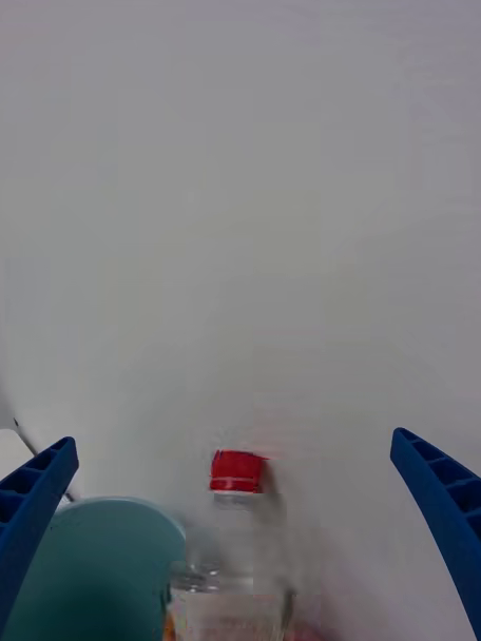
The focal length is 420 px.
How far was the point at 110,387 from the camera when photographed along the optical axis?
41.1cm

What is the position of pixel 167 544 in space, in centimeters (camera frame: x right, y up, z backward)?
(-6.0, -18.4, -33.4)

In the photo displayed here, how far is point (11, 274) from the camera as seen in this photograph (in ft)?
1.773

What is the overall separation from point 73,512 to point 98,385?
0.130 meters

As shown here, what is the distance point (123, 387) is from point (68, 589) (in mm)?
187

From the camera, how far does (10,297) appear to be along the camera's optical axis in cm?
56.9

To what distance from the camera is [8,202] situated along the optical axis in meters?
0.466

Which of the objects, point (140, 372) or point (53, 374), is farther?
point (53, 374)

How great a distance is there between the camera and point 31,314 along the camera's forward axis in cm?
52.3

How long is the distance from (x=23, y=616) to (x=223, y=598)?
0.754 ft

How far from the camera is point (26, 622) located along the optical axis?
330mm

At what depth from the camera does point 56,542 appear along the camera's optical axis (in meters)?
0.344

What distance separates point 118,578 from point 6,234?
41.1 centimetres

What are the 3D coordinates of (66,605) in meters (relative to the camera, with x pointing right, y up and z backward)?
(-0.156, -0.257, -0.360)

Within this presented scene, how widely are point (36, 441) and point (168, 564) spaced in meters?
0.471

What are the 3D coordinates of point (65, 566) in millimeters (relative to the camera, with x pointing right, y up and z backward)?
(-154, -218, -355)

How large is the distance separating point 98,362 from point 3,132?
25.2 centimetres

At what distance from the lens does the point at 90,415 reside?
1.574 ft

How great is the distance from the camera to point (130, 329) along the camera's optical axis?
0.349m
